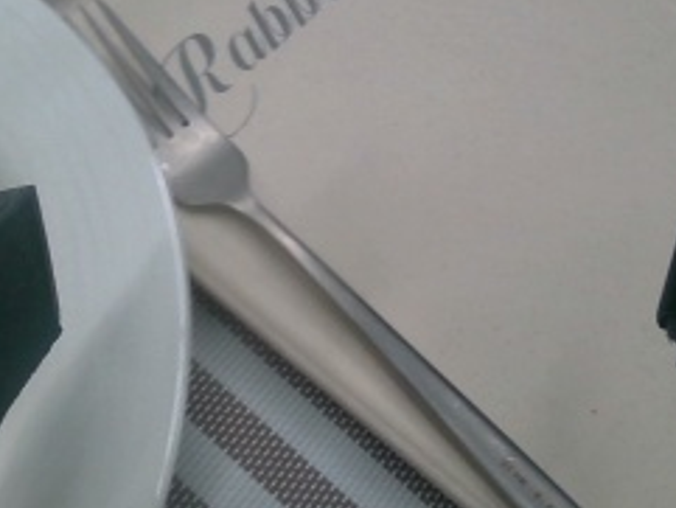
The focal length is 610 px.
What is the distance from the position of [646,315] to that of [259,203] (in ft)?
0.385

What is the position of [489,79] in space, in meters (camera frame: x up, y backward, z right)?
(0.056, -0.199, 0.049)

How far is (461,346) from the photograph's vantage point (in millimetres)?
164

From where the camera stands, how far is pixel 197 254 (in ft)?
0.515

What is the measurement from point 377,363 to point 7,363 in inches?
3.81

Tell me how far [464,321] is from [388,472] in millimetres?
45

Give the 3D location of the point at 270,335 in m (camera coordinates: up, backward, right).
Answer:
(-0.020, -0.152, -0.017)

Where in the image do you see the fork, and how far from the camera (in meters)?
[385,349], 0.156 meters

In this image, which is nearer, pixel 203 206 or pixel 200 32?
pixel 203 206

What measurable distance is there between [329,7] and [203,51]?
0.044 m

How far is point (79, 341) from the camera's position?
0.118 m

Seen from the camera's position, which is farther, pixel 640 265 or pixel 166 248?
pixel 640 265

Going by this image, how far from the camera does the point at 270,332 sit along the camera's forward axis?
0.499ft

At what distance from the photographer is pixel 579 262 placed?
18.2cm

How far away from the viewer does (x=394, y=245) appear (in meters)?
0.171

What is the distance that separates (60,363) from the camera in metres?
0.117

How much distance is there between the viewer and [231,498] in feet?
0.461

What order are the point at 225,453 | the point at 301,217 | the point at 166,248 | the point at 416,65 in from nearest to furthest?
the point at 166,248 < the point at 225,453 < the point at 301,217 < the point at 416,65
